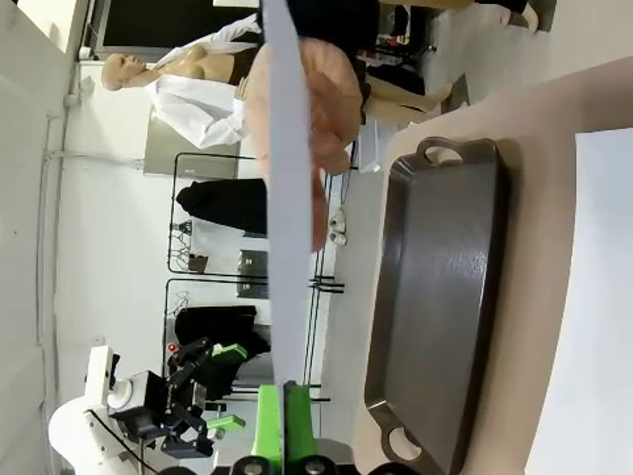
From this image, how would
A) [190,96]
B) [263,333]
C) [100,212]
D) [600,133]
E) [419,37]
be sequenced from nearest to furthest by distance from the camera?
[600,133] < [190,96] < [419,37] < [100,212] < [263,333]

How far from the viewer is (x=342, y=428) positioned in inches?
150.59

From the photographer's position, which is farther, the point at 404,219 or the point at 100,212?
the point at 100,212

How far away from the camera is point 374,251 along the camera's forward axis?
11.508ft

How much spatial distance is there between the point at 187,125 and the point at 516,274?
1779 mm

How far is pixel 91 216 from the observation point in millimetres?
3939

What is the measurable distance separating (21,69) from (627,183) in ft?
12.102

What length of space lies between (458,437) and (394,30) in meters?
2.857

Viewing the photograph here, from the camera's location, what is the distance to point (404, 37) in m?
2.761

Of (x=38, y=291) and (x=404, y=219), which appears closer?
(x=404, y=219)

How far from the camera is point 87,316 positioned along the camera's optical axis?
398.5 cm

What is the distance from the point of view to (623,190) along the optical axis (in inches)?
11.95

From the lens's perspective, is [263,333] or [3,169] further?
[263,333]

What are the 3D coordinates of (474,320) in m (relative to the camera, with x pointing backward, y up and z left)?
(-0.489, -0.087, -0.171)

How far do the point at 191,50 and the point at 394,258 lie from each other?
1.698 metres

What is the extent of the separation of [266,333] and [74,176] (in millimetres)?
2306

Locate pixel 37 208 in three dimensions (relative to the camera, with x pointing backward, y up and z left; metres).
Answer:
(-3.527, 0.277, 2.334)

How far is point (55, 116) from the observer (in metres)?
3.635

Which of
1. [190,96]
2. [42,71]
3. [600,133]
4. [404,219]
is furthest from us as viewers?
[42,71]

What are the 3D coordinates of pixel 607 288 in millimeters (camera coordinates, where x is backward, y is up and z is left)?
(-313, -35, -221)

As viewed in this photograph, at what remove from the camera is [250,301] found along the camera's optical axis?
424.7 cm

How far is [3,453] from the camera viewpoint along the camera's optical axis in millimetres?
2747

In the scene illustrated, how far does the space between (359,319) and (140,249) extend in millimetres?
2011
